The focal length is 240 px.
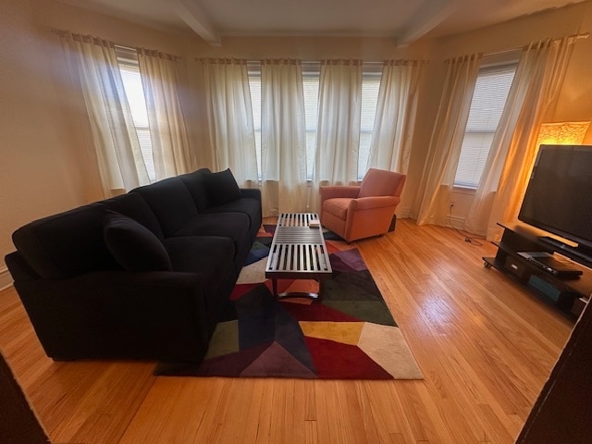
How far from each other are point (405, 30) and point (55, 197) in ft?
15.1

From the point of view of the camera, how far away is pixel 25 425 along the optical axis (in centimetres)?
41

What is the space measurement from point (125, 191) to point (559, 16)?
5298 millimetres

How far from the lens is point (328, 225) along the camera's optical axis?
11.2 ft

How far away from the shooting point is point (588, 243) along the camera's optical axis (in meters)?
1.83

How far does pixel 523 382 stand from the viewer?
53.7 inches

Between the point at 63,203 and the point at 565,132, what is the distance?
5.21 metres

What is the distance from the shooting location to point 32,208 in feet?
7.79

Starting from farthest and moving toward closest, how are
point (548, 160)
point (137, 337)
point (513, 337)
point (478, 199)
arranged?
point (478, 199) > point (548, 160) > point (513, 337) > point (137, 337)

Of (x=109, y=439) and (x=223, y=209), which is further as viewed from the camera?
(x=223, y=209)

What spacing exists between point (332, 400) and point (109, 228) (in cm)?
146

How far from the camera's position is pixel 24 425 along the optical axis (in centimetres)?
41

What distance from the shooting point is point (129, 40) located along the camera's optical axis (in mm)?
2998

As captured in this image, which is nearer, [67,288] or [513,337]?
[67,288]

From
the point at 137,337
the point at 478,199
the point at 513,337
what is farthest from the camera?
the point at 478,199

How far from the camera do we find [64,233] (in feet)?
4.16

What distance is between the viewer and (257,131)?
150 inches

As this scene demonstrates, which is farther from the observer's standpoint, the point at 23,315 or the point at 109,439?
the point at 23,315

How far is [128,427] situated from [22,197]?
243cm

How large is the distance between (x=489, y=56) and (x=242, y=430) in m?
4.42

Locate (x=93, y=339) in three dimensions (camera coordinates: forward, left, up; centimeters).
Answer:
(138, 114, -67)

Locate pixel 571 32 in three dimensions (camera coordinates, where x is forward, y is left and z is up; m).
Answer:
(2.48, -2.81, 1.93)

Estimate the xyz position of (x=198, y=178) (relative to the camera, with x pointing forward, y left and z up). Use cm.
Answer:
(291, 117, 53)
